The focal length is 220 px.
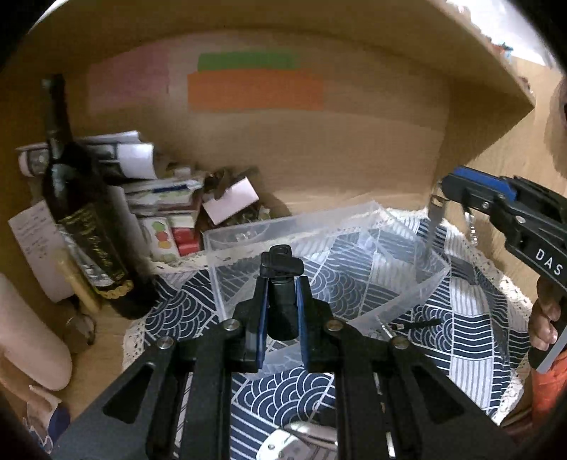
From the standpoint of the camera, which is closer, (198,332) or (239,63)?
(198,332)

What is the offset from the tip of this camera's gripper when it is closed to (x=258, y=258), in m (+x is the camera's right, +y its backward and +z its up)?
(-0.034, -0.172, -0.006)

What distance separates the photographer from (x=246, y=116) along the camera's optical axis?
291 millimetres

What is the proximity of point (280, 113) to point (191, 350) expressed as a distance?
32.2 centimetres

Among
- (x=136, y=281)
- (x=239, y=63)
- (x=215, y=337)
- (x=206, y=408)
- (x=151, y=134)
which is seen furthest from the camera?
(x=151, y=134)

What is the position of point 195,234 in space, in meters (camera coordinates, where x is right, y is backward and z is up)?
(-0.118, -0.275, -0.007)

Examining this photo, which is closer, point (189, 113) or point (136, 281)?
point (136, 281)

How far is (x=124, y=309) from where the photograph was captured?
0.663 ft

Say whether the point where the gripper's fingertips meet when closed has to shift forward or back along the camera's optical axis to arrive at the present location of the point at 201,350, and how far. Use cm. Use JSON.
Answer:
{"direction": "back", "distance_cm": 7.0}

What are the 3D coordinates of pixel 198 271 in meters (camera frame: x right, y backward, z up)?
(-0.115, -0.275, -0.058)

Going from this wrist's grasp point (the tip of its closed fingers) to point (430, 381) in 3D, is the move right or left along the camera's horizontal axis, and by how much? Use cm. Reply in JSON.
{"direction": "right", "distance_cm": 4.6}

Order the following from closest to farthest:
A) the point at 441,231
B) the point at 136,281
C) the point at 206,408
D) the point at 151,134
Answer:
the point at 206,408, the point at 136,281, the point at 151,134, the point at 441,231

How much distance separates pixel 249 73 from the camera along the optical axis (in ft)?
0.82

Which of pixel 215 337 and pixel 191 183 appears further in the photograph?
pixel 191 183

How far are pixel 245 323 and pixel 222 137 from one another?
0.29 meters

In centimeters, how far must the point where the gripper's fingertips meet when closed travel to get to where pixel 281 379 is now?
12.2

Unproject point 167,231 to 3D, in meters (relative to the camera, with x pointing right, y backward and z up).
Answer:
(-0.142, -0.241, -0.003)

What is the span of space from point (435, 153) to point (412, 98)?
15.3 cm

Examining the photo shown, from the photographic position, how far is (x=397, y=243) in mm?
287

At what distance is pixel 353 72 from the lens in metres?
0.27

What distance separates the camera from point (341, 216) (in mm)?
316

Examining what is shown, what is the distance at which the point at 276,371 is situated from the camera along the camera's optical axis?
17.3cm

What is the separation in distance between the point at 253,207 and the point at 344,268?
0.17m

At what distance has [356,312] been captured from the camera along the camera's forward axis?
24.5 centimetres

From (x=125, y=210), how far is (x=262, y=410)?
246mm

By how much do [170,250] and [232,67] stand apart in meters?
0.27

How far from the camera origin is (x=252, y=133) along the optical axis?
12.14 inches
